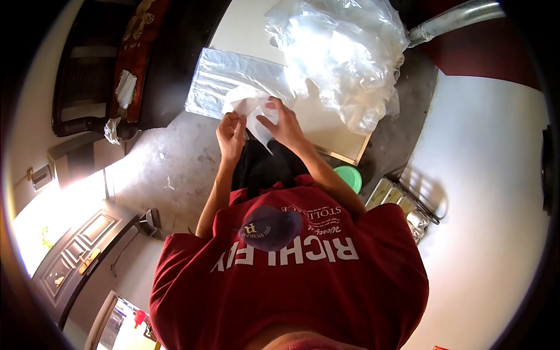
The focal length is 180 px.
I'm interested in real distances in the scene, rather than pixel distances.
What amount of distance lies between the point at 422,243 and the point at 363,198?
0.695m

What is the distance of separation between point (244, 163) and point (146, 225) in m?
1.711

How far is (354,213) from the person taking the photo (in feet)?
1.265

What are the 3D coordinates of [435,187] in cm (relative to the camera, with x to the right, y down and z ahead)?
(114.9, 11.9, 95.2)

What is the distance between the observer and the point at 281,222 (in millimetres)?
294

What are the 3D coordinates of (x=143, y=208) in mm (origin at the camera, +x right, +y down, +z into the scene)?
(-1404, 383, 1404)

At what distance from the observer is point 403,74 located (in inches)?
41.46

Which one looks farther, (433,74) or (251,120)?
(433,74)

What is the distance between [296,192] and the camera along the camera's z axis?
38.2cm

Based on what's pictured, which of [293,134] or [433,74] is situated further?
[433,74]

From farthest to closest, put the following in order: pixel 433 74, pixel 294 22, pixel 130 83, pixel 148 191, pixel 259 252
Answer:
pixel 148 191 → pixel 433 74 → pixel 130 83 → pixel 294 22 → pixel 259 252

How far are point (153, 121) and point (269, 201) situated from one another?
1.227 meters

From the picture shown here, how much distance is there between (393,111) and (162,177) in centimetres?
173.8

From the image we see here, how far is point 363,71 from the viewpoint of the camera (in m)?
0.496

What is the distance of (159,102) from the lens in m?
1.005

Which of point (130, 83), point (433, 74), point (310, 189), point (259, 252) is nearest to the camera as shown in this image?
point (259, 252)

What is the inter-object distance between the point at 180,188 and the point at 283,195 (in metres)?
1.365

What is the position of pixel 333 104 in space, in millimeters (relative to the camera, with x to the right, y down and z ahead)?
(197, -252, 619)

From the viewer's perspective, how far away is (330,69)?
1.762 feet

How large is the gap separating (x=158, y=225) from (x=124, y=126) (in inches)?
45.70

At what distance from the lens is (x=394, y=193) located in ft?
4.102

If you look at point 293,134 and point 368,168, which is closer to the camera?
point 293,134

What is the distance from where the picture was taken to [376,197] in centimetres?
142.0
